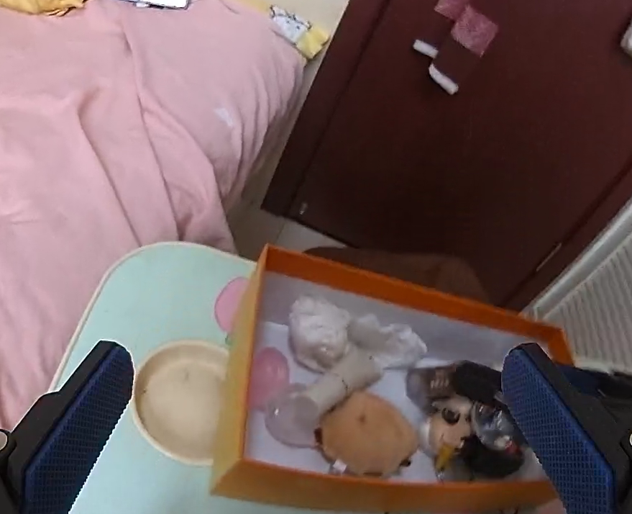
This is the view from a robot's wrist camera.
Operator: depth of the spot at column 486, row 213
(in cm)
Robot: Depth: 101.7 cm.
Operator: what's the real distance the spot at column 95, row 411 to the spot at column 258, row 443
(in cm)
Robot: Straight line: 15.5 cm.
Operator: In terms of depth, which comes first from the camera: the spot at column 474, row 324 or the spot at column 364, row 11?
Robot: The spot at column 474, row 324 is closest.
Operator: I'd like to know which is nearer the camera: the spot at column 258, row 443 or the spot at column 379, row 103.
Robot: It looks like the spot at column 258, row 443 is nearer.
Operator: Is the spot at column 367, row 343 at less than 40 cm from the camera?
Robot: yep
